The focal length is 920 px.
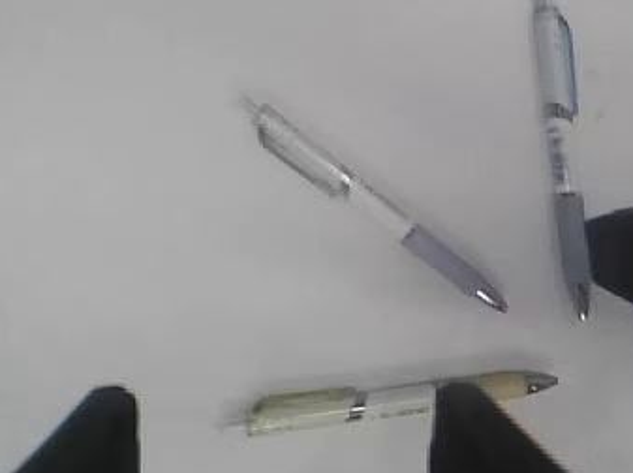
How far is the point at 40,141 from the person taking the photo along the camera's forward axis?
398 mm

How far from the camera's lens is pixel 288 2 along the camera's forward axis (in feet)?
1.35

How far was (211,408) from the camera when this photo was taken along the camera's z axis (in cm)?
40.3

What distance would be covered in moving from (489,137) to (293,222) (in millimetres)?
97

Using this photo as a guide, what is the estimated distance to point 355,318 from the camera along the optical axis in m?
0.41

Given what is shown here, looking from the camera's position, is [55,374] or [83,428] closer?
[83,428]

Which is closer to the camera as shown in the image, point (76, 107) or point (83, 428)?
point (83, 428)

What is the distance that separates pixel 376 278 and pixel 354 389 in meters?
0.05

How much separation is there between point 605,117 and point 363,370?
160 millimetres

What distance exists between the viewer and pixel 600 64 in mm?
429

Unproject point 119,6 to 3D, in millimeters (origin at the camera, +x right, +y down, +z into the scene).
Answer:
(-87, -102, 404)

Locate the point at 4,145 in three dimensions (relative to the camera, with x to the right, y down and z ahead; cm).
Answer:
(-13.6, -4.0, 39.6)

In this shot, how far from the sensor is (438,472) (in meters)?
0.12

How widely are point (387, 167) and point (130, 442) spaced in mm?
315

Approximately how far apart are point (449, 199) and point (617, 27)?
112 millimetres

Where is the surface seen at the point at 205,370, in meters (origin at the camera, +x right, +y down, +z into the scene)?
(-0.048, 0.059, 0.403)

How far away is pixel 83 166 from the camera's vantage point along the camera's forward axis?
40.0 cm

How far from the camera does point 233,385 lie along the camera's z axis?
1.326 feet

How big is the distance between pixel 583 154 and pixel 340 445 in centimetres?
17.1

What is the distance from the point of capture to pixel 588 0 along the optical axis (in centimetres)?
42.9

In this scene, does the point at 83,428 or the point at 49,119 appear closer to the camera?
the point at 83,428
